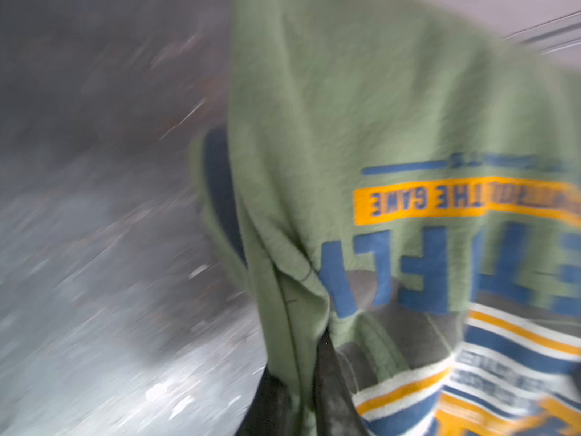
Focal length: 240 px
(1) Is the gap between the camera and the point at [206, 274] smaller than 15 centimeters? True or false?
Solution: false
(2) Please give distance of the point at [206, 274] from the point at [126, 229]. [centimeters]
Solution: approx. 6 centimeters
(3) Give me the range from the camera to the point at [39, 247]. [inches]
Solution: approx. 5 inches
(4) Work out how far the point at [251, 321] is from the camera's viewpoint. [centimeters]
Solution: approx. 22 centimeters
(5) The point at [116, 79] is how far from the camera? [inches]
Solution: approx. 6 inches
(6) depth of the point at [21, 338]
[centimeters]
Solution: approx. 13 centimeters
